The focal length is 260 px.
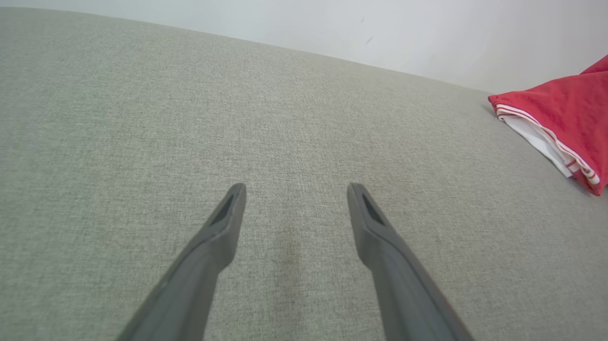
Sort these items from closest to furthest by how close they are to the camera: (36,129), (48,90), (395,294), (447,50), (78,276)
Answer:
(395,294) < (78,276) < (36,129) < (48,90) < (447,50)

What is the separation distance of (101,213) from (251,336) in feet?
0.324

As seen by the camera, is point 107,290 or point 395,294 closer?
point 395,294

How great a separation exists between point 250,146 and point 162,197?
69 mm

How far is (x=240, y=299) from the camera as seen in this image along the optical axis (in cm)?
12.3

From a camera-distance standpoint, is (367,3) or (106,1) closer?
(106,1)

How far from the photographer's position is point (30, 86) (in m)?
0.168

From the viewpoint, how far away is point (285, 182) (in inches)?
6.82

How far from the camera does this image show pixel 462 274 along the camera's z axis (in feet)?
0.561

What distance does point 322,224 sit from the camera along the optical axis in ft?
0.527

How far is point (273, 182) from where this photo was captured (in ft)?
0.558

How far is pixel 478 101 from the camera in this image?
1.357 ft

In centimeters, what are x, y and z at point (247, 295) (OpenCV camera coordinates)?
(-2.8, 6.2, 12.5)

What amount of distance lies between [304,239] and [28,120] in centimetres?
19.3

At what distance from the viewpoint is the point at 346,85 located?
299mm

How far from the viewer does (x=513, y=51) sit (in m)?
0.649

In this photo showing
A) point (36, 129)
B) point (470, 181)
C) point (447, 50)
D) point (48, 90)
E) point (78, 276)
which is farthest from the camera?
point (447, 50)

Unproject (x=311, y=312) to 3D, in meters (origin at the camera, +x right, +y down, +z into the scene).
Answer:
(0.004, 0.072, 0.130)

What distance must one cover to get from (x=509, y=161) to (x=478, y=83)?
1.764 ft

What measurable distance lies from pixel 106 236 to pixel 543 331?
0.273 metres

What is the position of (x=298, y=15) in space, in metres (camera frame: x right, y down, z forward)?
(-0.011, -0.305, 0.490)

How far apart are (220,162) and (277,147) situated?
0.148 ft
